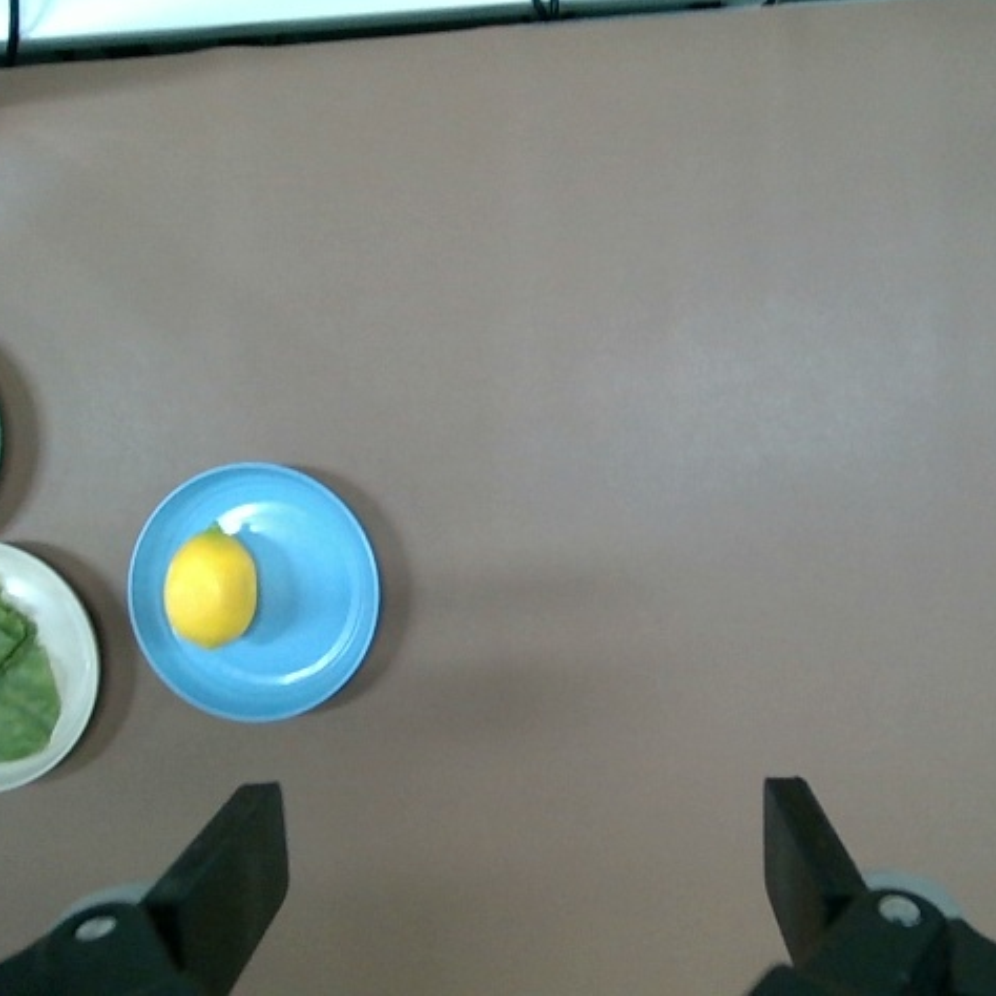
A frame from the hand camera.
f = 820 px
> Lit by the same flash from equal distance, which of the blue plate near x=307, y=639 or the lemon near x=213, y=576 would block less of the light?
the lemon
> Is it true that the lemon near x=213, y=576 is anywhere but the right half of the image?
yes
